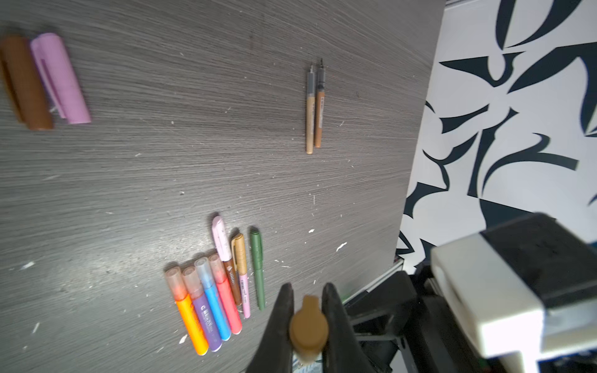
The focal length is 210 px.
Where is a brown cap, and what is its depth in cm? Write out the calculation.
Pixel: (309, 330)
Edges: (289, 336), (327, 322)
Apparent size = √((327 - 289)² + (336 - 322)²) = 40 px
Actual size ≈ 1.3 cm
Depth = focal length × actual size / apparent size = 210 × 1.3 / 40 = 6.8 cm
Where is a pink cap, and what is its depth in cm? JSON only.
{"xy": [67, 101], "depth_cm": 15.8}
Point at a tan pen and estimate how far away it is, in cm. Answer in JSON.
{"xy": [312, 74], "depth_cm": 30.3}
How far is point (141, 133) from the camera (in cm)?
20.0
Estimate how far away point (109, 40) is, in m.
0.174
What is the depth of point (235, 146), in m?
0.262
